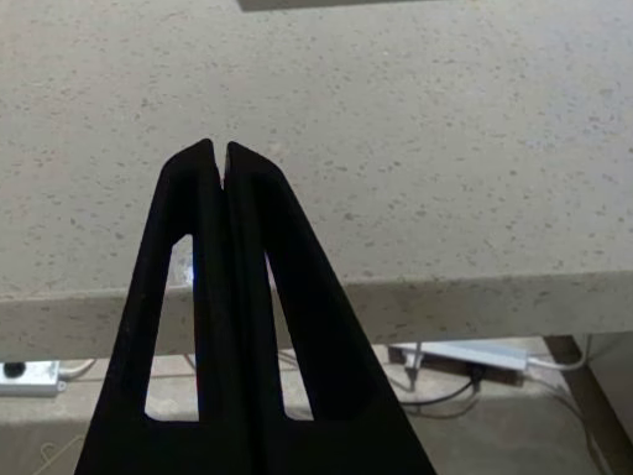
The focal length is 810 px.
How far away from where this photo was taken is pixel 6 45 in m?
0.436

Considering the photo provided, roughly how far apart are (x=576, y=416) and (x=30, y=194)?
1212mm

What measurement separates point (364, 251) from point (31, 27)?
0.252m

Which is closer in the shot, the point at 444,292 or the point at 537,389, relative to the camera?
the point at 444,292

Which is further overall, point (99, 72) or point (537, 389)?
point (537, 389)

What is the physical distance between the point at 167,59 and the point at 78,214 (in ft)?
0.453

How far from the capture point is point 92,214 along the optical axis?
0.342 meters

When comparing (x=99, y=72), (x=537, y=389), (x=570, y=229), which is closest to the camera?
(x=570, y=229)

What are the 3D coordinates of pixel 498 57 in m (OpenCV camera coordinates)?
(0.100, -0.103, 0.481)

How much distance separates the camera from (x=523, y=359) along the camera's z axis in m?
1.456

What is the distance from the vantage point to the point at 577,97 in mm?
457

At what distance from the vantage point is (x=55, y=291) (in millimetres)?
308

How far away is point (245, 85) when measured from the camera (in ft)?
1.420

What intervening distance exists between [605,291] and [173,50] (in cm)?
25.3

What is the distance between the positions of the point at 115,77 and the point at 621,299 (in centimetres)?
26.7

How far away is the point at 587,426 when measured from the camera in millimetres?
1386

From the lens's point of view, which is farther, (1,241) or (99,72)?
(99,72)

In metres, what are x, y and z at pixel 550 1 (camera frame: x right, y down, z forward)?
(0.143, -0.149, 0.539)

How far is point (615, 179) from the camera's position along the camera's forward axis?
16.02 inches

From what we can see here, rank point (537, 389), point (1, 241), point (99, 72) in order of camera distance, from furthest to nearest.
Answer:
point (537, 389) → point (99, 72) → point (1, 241)

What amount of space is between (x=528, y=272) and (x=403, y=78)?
0.147m

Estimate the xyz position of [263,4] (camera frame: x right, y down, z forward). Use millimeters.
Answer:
(-34, -147, 503)

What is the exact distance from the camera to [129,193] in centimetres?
35.5
